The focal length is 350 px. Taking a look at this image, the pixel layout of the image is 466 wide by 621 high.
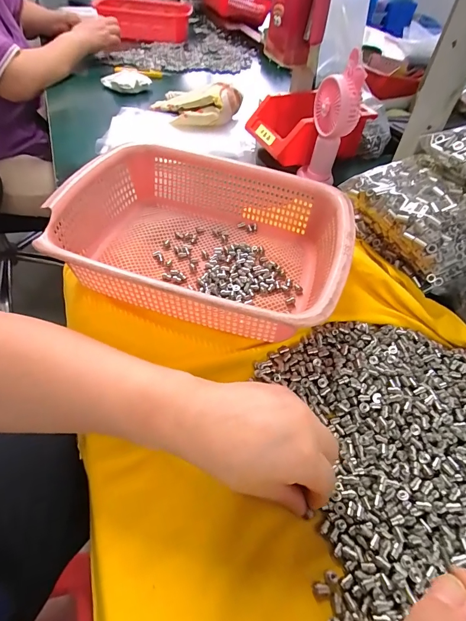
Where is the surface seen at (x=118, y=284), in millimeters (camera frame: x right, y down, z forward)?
(-108, -24, 331)

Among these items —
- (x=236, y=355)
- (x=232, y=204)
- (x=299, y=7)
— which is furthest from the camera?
(x=299, y=7)

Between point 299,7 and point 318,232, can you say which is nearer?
point 318,232

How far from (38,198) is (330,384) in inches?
35.29

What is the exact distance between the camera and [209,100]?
0.620m

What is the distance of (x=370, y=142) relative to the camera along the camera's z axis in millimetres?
626

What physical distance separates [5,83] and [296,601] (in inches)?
38.75

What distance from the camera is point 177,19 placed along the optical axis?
107.7 centimetres

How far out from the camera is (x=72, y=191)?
1.193ft

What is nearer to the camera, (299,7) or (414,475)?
(414,475)

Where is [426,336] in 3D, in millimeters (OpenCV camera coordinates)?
(205, 27, 372)

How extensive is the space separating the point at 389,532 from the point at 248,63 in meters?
1.133

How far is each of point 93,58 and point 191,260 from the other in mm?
828

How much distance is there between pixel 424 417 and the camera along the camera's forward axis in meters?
0.297

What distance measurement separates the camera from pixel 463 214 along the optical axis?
1.166 feet

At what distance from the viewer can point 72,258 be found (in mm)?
302

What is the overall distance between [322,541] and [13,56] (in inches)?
38.10

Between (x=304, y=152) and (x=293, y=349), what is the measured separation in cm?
36.8

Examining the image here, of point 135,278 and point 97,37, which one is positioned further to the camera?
point 97,37

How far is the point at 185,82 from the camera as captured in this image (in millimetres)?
941

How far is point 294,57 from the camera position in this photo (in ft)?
1.888

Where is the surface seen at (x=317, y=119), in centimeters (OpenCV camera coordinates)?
(12.7, -28.8, 53.1)

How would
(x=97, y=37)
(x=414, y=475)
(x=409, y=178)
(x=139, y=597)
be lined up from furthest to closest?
(x=97, y=37) → (x=409, y=178) → (x=414, y=475) → (x=139, y=597)
